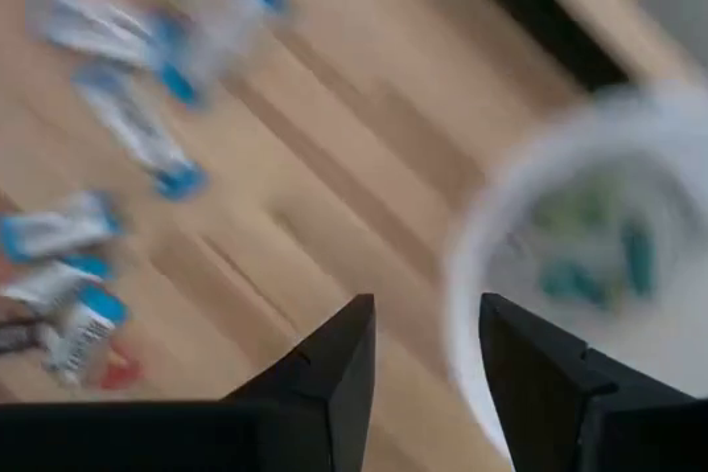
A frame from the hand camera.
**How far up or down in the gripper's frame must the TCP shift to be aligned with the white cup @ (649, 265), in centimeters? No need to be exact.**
Down: 4cm.

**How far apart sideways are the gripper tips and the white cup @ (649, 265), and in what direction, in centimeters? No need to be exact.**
Right: 13cm.

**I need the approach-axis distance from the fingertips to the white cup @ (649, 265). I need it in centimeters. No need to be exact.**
12cm.

